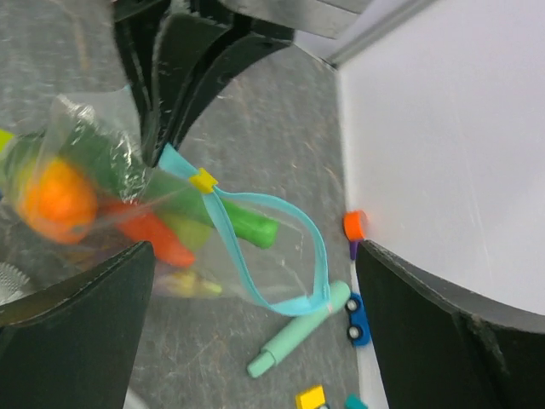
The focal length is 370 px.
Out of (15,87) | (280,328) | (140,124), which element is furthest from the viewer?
(280,328)

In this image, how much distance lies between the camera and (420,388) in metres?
0.09

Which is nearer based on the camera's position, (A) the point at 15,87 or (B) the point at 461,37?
(A) the point at 15,87

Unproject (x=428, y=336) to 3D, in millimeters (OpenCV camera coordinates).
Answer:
(37, 31, 88)

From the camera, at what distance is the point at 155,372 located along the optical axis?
0.42 m

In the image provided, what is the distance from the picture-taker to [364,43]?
88.7cm

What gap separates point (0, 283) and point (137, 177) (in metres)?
0.21

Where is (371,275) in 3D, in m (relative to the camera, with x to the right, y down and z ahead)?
(0.035, 0.025, 0.132)

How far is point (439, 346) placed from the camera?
0.08 meters

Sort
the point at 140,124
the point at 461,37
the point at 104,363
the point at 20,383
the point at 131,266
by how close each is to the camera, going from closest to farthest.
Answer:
the point at 20,383
the point at 104,363
the point at 131,266
the point at 140,124
the point at 461,37

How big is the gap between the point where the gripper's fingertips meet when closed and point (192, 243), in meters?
0.10

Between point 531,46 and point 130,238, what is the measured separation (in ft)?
2.29

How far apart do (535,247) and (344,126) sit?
0.45 metres

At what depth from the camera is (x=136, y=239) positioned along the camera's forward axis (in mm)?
242

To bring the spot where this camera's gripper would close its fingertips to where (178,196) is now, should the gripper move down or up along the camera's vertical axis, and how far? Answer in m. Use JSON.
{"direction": "up", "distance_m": 0.022}

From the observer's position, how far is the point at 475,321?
7.3cm

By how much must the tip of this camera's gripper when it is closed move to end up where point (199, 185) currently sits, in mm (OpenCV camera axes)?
(-34, -28, 59)

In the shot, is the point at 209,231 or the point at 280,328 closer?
the point at 209,231

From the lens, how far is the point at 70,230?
0.24 metres

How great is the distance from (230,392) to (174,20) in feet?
1.56

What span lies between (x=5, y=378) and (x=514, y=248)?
2.130ft

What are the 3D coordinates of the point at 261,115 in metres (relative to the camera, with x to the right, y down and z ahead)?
(-0.020, -0.164, 0.679)

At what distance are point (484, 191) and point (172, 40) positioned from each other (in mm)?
616

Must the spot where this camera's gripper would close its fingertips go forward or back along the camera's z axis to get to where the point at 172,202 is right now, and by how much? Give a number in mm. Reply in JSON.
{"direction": "forward", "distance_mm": 73}

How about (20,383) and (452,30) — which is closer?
(20,383)

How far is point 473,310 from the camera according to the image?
8.1 cm

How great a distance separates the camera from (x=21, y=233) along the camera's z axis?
0.37 m
